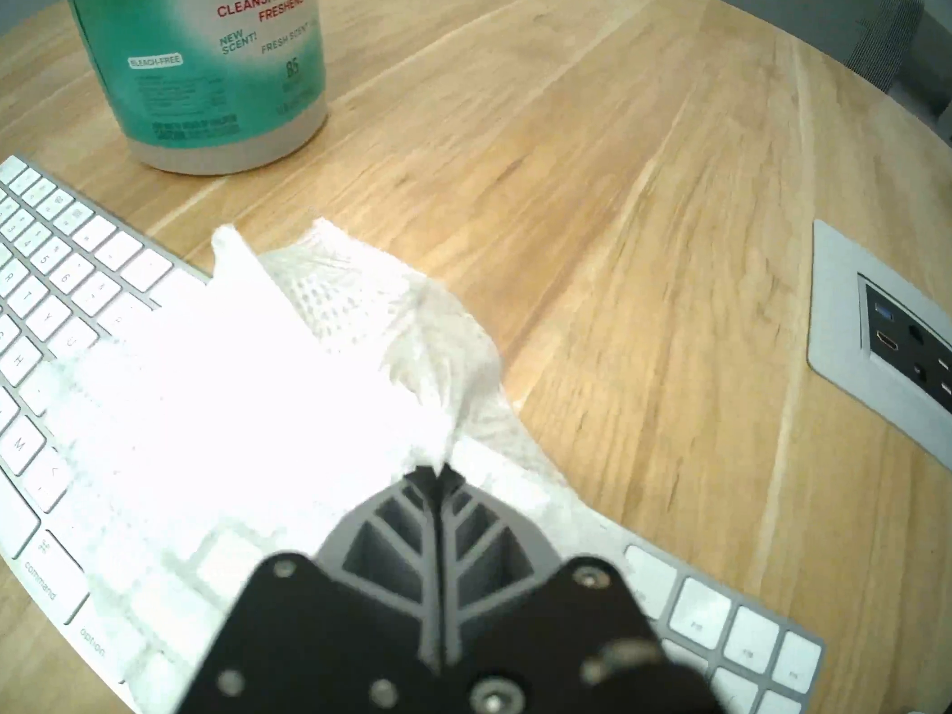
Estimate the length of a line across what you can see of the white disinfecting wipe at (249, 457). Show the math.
True size ≈ 15.2 cm
Edge pixels: (54, 533), (499, 361)
Size in pixels = √((499 - 54)² + (533 - 361)²) = 477 px
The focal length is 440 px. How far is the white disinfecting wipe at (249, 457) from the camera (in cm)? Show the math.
Depth = focal length × true size / size in pixels = 440 × 15.2 / 477 = 14.0 cm
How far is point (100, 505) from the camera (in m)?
0.12
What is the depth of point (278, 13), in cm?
15.3
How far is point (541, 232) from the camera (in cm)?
19.2
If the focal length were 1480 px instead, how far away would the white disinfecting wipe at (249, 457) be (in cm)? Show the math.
Depth = focal length × true size / size in pixels = 1480 × 15.2 / 477 = 47.2 cm
